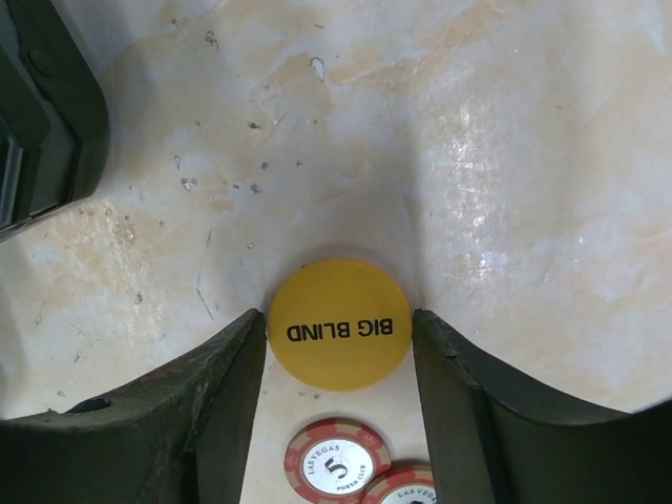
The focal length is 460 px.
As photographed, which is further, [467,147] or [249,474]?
[249,474]

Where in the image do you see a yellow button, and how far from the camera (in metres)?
[338,324], 0.146 metres

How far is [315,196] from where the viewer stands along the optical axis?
139mm

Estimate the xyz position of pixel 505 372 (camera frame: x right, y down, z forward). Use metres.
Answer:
(0.034, 0.024, 0.090)

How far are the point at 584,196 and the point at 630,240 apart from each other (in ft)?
0.073

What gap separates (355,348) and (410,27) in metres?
0.097

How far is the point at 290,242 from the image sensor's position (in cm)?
14.4

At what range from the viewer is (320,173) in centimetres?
13.7

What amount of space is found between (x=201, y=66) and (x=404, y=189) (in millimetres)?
68

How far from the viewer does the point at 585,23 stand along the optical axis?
0.399 feet

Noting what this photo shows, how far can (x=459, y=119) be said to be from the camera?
5.15 inches

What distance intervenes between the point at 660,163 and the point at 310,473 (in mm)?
158

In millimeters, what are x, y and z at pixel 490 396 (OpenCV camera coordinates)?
(27, 25, 77)

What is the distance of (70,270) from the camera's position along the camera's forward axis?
150mm

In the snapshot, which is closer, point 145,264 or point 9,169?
point 9,169

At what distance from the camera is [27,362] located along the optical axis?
161 millimetres

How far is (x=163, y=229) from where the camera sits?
144 millimetres

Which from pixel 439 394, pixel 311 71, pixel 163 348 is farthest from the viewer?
pixel 163 348
